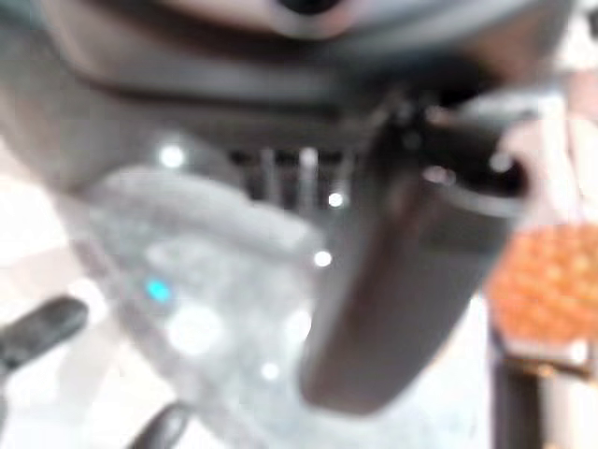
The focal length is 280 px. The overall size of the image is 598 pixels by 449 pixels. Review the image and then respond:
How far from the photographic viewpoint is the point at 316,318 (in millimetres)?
94

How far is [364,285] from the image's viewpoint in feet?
0.237

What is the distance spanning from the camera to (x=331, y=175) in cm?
13.0

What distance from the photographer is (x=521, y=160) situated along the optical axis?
0.050m

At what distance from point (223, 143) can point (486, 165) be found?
5.3 cm

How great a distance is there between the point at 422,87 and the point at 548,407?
1.608 meters

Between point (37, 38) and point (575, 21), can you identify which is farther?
point (37, 38)

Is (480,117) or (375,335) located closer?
(480,117)

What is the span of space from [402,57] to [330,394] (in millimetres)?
112

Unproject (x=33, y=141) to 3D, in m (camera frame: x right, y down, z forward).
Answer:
(-0.304, -0.102, 0.305)

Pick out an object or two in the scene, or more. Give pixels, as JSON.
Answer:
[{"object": "pineapple", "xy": [547, 295]}]

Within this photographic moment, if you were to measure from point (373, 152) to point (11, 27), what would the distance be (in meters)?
0.260

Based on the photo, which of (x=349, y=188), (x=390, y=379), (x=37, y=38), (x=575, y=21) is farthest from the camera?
(x=37, y=38)

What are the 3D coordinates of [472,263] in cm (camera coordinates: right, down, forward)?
(3.2, 0.6, 5.7)

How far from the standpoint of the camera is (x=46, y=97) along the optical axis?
0.762ft

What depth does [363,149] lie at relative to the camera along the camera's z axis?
0.062 metres

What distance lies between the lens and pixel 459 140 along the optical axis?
5.1 centimetres

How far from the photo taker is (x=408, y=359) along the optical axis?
89mm
